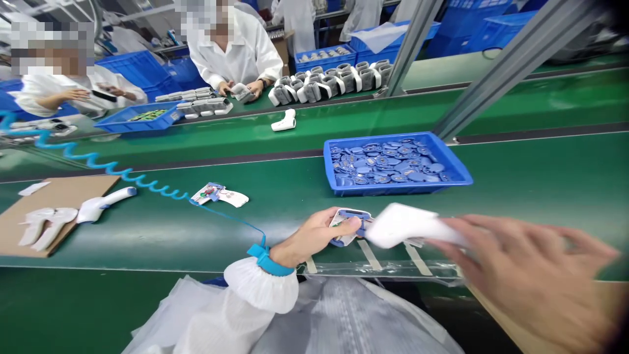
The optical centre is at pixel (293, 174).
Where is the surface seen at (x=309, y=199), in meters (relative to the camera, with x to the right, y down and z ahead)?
(0.039, 0.080, 0.369)

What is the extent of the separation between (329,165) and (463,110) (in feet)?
0.964

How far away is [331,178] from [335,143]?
0.146 metres

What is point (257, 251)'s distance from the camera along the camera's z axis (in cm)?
23.6

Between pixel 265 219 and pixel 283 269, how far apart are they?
0.510 ft

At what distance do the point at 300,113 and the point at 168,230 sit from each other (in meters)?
0.748

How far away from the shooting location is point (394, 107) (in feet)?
1.979

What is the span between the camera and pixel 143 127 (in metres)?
0.665

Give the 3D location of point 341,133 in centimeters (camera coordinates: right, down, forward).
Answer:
(25.4, -28.6, 80.5)

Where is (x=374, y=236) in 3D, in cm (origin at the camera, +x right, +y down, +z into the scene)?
(11.4, 11.7, 21.6)

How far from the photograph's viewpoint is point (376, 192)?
13.24 inches

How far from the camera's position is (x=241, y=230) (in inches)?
14.17

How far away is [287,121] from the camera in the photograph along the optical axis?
549 millimetres

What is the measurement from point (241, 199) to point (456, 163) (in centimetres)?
47.2

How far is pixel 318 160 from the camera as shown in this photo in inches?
16.89

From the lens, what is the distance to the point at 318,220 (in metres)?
0.247

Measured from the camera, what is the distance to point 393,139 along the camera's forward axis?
1.246 feet
